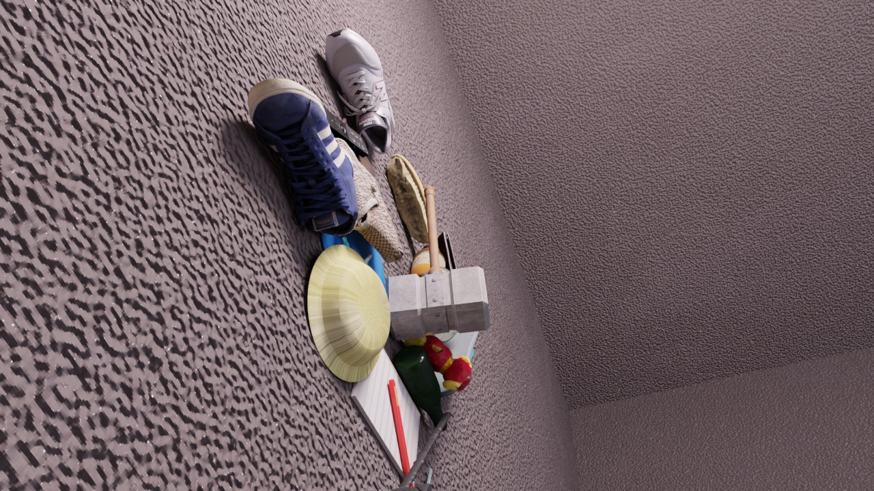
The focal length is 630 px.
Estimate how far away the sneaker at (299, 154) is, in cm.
78.0
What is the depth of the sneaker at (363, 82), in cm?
111.4
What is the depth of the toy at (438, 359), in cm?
107.0
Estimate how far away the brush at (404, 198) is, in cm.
128.7
